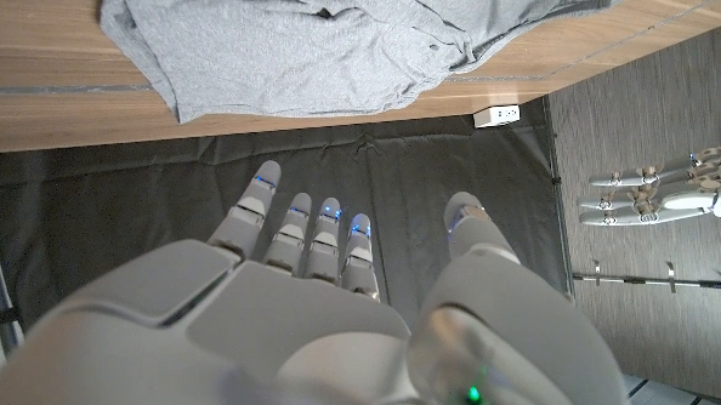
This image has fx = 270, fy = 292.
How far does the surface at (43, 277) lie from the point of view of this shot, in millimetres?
Estimated at 477 millimetres.
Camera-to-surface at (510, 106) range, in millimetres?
940 millimetres, roughly.
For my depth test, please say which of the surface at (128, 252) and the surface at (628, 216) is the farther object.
That's the surface at (128, 252).
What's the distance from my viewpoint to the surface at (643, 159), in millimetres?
1480 millimetres from the camera.
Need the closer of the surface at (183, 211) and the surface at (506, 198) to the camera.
The closer one is the surface at (183, 211).
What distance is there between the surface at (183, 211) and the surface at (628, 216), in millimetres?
approx 745 millimetres
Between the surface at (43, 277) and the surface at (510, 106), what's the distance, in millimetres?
They're about 1271 millimetres apart.
